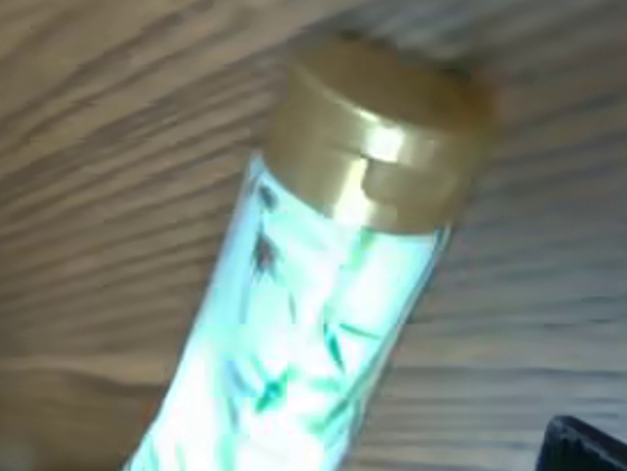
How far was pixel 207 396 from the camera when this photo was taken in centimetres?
21.2

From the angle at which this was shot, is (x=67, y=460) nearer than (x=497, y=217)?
No

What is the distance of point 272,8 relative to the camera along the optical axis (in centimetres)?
20.4

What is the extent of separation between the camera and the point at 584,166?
0.627ft

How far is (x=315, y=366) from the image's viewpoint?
0.598ft

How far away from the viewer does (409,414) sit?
22.9 cm

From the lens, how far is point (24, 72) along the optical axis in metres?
0.239

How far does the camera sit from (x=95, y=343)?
266 mm

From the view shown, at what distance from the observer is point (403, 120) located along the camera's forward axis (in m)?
0.156

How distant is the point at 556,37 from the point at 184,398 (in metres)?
0.143

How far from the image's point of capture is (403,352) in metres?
0.223

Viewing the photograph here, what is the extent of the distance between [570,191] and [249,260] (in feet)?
0.260

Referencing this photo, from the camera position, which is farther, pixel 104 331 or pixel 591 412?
pixel 104 331

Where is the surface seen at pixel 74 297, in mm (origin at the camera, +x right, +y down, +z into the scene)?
(-87, 23, 262)

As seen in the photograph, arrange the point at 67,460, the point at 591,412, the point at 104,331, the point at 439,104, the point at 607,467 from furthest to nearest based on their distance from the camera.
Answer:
1. the point at 67,460
2. the point at 104,331
3. the point at 591,412
4. the point at 439,104
5. the point at 607,467

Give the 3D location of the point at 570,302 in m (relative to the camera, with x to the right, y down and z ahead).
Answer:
(0.062, 0.016, 0.203)

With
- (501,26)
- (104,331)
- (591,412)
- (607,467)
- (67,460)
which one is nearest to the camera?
(607,467)

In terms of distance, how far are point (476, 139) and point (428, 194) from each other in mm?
15

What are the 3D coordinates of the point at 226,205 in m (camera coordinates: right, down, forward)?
(-0.027, -0.009, 0.229)

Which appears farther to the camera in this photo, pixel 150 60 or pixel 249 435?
pixel 150 60

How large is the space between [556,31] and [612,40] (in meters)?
0.012

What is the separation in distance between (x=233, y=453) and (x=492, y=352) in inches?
2.95

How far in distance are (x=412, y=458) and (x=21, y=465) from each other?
0.167 metres
